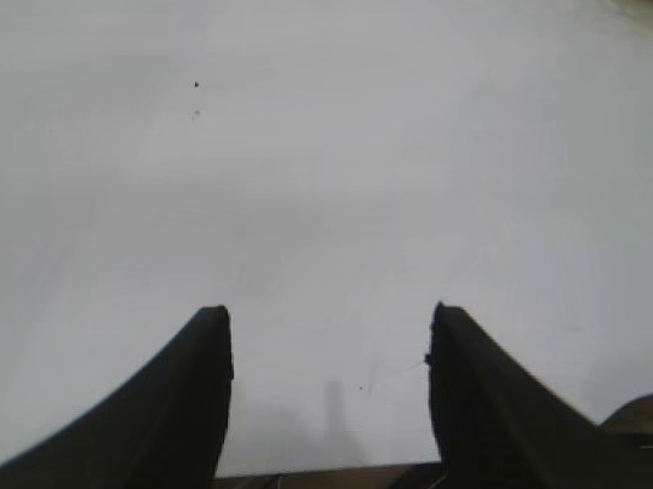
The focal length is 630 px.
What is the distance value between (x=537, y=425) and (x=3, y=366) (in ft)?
1.038

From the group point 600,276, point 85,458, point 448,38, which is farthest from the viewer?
point 448,38

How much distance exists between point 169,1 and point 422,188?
202mm

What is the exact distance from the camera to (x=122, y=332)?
0.328m

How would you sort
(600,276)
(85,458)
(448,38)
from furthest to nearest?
(448,38) → (600,276) → (85,458)

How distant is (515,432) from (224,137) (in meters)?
0.302

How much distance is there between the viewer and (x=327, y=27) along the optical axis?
0.375 m

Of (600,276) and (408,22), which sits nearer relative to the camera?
(600,276)

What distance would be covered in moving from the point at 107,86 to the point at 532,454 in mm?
359

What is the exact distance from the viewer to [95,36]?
1.270 feet

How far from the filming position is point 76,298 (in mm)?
336

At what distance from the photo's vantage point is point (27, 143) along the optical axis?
14.45 inches

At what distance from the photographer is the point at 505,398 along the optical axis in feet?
0.289

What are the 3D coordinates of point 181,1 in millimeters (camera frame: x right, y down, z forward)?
(-92, -154, 390)

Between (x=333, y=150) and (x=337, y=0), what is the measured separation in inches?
4.08

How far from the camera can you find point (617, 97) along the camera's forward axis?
34.8cm

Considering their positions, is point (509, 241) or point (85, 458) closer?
point (85, 458)

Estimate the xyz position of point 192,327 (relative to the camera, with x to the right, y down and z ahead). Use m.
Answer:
(-0.023, 0.014, 0.111)

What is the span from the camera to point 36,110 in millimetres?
373

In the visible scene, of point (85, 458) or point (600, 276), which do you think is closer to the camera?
point (85, 458)

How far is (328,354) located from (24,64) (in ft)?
0.850

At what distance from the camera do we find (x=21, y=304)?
338 mm

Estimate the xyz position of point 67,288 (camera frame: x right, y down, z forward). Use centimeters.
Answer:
(-13.8, 2.3, 33.8)
